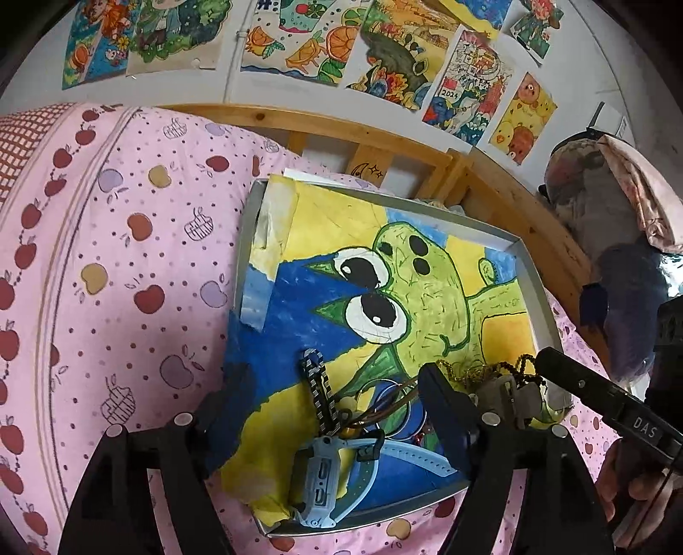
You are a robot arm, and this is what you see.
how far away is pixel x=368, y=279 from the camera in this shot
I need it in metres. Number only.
0.222

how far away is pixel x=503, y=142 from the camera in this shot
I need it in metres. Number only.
0.734

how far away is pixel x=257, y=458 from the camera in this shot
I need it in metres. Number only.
0.130

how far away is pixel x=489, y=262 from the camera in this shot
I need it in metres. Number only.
0.295

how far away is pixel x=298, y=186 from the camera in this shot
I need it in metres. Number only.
0.193

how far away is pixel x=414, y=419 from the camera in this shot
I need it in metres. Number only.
0.179

